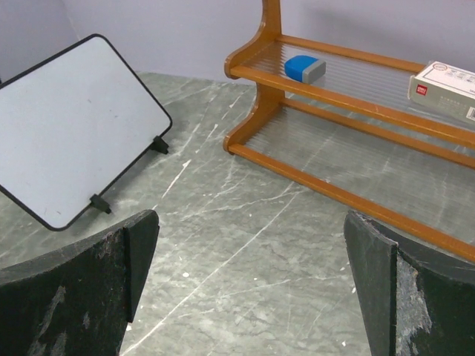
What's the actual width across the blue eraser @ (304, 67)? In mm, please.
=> 58 mm.
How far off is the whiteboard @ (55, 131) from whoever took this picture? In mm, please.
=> 501 mm.
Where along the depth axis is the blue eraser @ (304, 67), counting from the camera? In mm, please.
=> 464 mm.
